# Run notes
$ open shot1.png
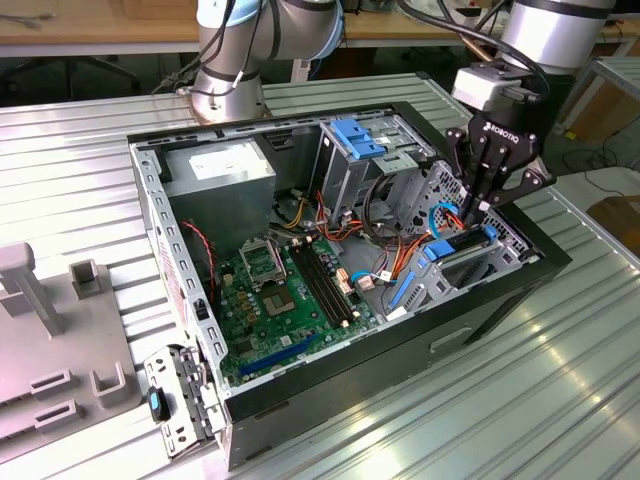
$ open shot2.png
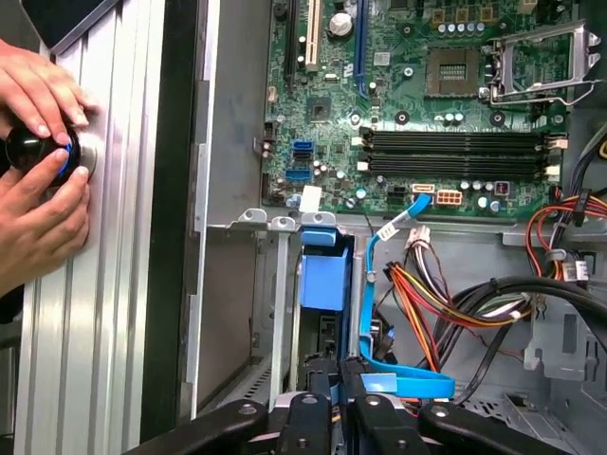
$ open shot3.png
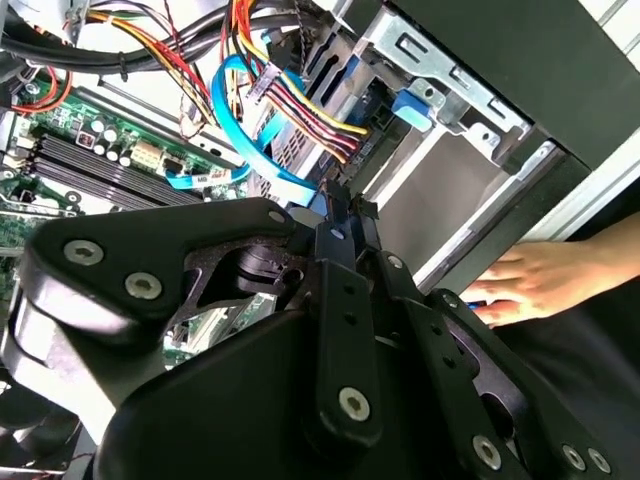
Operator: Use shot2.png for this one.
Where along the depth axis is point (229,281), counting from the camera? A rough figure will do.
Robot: 11 inches
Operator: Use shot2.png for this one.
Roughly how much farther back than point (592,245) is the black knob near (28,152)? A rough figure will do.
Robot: 4 inches
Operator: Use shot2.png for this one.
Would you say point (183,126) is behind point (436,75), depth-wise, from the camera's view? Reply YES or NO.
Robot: NO
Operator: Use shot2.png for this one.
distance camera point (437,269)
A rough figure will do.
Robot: 13 inches
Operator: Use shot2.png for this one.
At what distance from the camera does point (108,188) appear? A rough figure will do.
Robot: 16 inches
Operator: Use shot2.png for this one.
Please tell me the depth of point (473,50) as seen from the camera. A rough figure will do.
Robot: 12 inches
